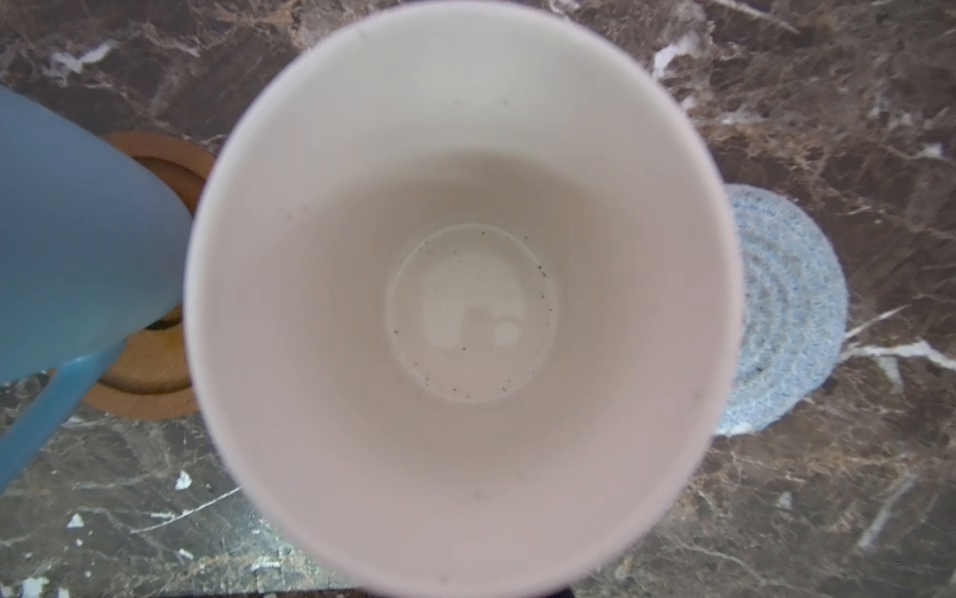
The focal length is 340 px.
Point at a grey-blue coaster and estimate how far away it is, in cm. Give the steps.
Position in the image: (794, 310)
Edge pixels: (779, 418), (788, 200)
Apparent size = √((788 - 779)² + (418 - 200)²) = 218 px
Real size ≈ 9.1 cm
Distance from the camera = focal length × real size / apparent size = 340 × 9.1 / 218 = 14.2 cm
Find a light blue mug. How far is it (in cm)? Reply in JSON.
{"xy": [94, 223], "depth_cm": 9.2}
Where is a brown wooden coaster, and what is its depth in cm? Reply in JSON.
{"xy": [144, 389], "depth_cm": 14.1}
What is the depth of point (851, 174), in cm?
15.2
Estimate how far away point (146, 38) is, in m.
0.141
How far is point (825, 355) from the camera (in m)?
0.150
